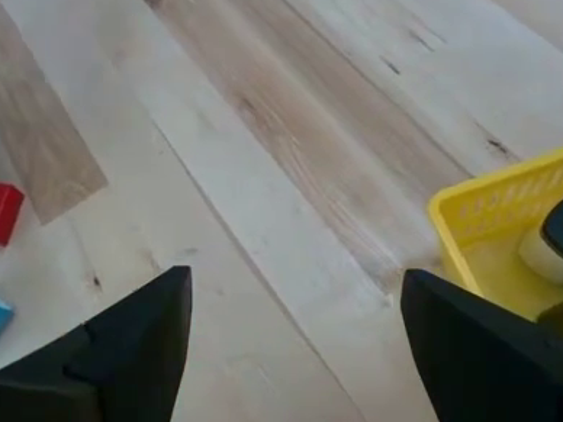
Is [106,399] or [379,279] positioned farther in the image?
[379,279]

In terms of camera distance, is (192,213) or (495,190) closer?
(495,190)

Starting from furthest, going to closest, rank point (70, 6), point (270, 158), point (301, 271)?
point (70, 6), point (270, 158), point (301, 271)

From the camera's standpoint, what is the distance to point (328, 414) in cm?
22.1

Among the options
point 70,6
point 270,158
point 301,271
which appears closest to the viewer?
point 301,271

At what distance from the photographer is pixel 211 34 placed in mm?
316

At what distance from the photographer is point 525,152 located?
0.263 m

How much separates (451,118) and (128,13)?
0.759ft

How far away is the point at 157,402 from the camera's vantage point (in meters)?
0.081

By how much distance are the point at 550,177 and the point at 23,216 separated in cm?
27.9

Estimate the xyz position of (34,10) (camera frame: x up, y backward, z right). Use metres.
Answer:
(0.150, -0.341, -0.185)

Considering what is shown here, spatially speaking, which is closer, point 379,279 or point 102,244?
point 379,279

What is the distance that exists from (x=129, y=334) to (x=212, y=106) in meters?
0.238

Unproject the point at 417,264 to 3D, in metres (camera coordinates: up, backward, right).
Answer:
(-0.027, -0.244, 0.068)

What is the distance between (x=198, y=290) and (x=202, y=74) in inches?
5.58

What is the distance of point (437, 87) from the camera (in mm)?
284

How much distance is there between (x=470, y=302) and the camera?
0.291 feet

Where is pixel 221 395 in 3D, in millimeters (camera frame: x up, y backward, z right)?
(-89, -227, -29)

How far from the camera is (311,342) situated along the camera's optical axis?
0.234 metres

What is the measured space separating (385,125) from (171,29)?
16.1cm

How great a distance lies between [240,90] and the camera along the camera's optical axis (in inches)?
11.64

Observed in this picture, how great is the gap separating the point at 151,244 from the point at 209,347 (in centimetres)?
6.6

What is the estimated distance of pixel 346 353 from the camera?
23.1cm
